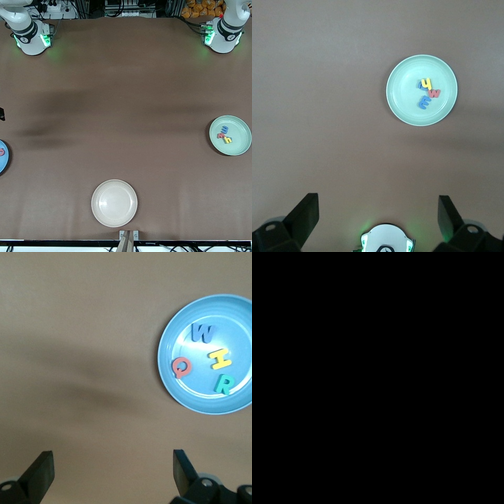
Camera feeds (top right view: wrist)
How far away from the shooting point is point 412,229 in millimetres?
715

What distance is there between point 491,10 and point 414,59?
0.764 ft

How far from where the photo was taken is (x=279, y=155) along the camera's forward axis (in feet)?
2.30

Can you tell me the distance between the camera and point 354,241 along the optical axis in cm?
75.7

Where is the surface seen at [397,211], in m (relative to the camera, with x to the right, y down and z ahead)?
(0.069, 0.298, 0.703)

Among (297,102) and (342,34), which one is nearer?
(342,34)

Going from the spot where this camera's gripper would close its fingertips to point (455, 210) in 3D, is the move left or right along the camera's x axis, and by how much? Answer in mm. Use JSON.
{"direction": "right", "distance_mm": 47}

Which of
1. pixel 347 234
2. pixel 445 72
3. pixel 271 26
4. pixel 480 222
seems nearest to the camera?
pixel 445 72

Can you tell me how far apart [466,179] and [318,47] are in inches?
24.06

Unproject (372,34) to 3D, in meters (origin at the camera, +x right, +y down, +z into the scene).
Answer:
(-0.016, -0.254, 0.567)

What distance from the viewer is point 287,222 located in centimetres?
11.9

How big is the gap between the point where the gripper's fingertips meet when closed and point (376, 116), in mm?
471

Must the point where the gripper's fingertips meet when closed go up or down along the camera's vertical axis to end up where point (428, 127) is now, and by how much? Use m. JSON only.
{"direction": "up", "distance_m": 0.060}

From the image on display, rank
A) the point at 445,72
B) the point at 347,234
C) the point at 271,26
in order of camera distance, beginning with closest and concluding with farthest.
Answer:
the point at 445,72, the point at 271,26, the point at 347,234

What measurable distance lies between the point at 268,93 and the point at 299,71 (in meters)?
0.12

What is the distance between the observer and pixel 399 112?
0.60 metres

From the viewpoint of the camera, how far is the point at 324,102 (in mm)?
634

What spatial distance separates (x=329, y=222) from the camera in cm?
74.8

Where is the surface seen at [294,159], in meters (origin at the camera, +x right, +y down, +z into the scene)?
(-0.279, 0.112, 0.697)

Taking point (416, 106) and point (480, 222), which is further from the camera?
point (480, 222)

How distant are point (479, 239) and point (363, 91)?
1.797 feet

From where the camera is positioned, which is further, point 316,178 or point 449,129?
point 316,178

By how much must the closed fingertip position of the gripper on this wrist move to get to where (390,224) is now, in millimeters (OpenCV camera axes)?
(45, 286, 555)

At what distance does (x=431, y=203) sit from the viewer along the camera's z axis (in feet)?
2.23

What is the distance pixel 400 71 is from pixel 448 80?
0.454 feet

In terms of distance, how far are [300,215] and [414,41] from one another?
21.21 inches

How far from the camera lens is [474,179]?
2.101ft
